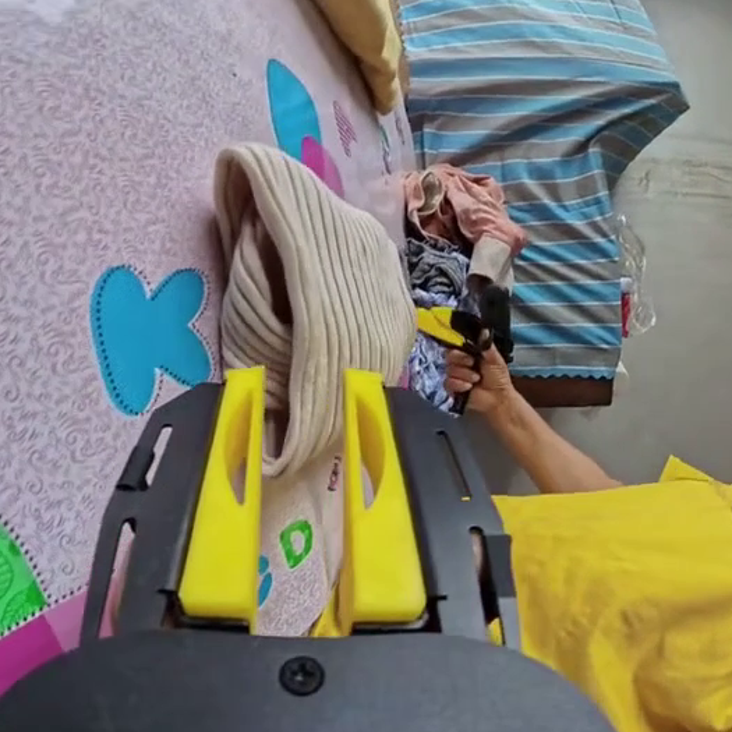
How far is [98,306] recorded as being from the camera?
17.0 cm

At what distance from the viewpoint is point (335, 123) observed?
0.571m

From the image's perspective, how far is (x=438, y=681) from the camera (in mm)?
47

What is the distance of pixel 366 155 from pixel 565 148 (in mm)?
1056

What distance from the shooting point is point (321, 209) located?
28.7 cm

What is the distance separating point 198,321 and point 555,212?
153.9 centimetres

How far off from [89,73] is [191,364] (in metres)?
0.197

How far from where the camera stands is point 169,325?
224 mm

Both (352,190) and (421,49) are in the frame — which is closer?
(352,190)

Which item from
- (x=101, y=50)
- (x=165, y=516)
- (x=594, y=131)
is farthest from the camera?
(x=594, y=131)

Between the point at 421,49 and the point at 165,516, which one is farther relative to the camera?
the point at 421,49

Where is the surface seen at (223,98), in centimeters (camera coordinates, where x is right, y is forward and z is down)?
(-11.2, 28.0, -23.5)

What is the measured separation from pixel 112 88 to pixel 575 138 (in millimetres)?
1637

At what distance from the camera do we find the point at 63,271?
0.148 metres

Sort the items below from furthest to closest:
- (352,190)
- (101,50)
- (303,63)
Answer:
(352,190) → (303,63) → (101,50)

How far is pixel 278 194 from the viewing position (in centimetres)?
24.3

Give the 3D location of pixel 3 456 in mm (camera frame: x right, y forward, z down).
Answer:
(-151, 115, 38)

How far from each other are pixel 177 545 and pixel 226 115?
0.345 m

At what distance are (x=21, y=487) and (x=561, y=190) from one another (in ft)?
5.622

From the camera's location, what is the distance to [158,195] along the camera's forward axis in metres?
0.213

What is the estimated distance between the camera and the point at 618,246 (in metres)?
1.384

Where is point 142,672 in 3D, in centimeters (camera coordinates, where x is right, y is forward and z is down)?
(-2.9, 3.9, 4.4)

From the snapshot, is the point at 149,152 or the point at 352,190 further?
the point at 352,190
